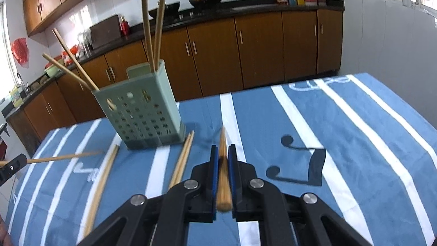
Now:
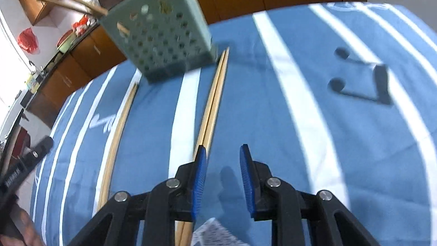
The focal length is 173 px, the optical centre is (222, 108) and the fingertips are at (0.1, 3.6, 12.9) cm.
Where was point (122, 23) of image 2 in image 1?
[111, 100]
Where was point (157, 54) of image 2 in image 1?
[136, 129]
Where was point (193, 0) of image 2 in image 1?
[168, 92]
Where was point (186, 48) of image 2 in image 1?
[159, 129]
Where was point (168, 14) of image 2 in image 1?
[147, 102]
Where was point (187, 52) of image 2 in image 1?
[160, 132]
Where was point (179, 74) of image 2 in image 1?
[153, 147]
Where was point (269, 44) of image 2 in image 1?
[226, 130]
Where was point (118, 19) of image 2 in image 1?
[108, 96]
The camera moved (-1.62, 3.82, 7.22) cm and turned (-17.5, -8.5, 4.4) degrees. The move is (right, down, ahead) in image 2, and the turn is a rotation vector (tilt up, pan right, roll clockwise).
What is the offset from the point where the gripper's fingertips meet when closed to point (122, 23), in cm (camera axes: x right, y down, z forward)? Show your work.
Match in image 1: (111, 100)
Lens distortion: too large to triangulate
Depth ≈ 18.6 cm
Right of the camera ≈ -13.7 cm
Down from the camera ≈ -11.5 cm
Offset = (right, down, depth) - fingertips = (-13.7, -11.5, 18.6) - (0.1, 3.6, 12.9) = (-13.8, -15.1, 5.7) cm
Would closing now pinch that exact spot? no
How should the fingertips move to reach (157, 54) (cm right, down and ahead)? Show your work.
Match in image 1: (136, 129)
Lens distortion: too large to triangulate
Depth ≈ 23.8 cm
Right of the camera ≈ -9.9 cm
Down from the camera ≈ -8.1 cm
Offset = (right, down, depth) - fingertips = (-9.9, -8.1, 23.8) - (0.1, 3.6, 12.9) = (-10.0, -11.7, 10.9) cm
Would closing now pinch that exact spot? no
